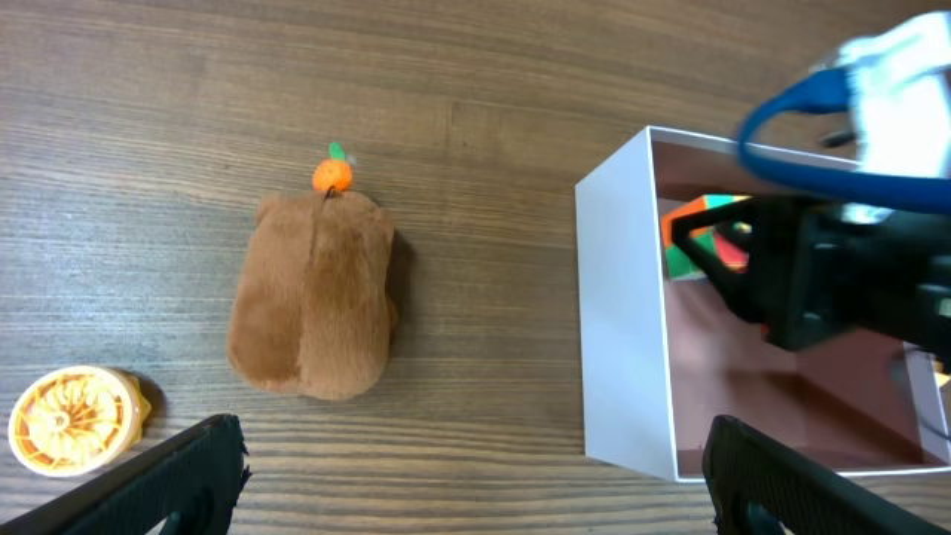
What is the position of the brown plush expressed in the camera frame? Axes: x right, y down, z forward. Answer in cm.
[-7.0, 1.3, 20.7]
